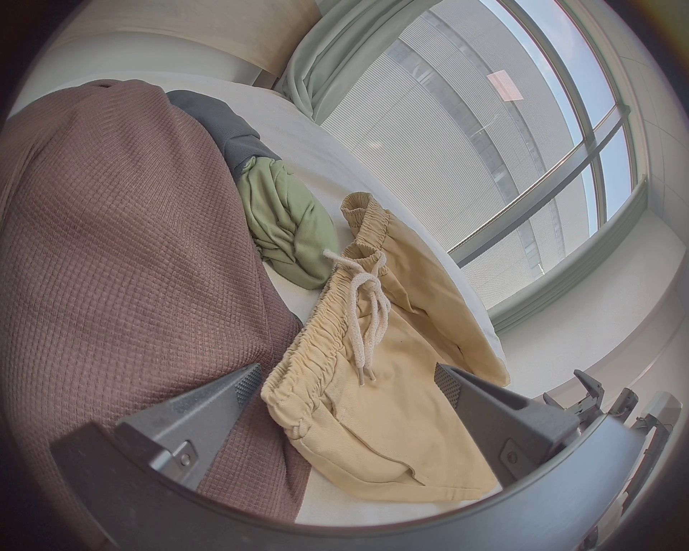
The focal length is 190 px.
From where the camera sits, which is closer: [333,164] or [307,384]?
[307,384]

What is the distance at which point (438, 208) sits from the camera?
115.7 cm

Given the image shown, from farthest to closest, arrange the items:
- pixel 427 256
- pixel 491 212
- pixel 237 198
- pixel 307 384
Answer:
pixel 491 212 > pixel 427 256 > pixel 237 198 > pixel 307 384

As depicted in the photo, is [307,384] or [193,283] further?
[307,384]

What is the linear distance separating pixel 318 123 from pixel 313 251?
1.05m

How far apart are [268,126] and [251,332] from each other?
0.42 m

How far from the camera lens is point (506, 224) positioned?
3.383ft

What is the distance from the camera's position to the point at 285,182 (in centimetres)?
14.4

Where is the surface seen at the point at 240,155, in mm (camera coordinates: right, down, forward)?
(-82, -94, 119)

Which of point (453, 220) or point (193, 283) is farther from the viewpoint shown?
point (453, 220)

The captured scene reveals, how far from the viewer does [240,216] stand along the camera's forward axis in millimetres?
102

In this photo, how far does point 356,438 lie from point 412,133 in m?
1.27

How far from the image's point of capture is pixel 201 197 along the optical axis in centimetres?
8.1

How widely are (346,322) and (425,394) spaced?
0.14m

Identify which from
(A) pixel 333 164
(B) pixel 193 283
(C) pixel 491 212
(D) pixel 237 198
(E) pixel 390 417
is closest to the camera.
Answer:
(B) pixel 193 283

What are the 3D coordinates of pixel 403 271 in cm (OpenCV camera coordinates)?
(6.5, -0.4, 19.9)

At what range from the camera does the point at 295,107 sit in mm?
659

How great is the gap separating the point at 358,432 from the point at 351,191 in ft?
1.31

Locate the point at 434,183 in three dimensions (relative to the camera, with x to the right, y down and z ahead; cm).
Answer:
(58.4, -59.2, 105.6)

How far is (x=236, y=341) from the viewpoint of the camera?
68 millimetres

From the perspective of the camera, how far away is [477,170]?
3.109 ft

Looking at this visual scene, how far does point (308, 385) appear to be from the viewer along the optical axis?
85 millimetres

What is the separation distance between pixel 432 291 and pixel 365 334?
0.341ft
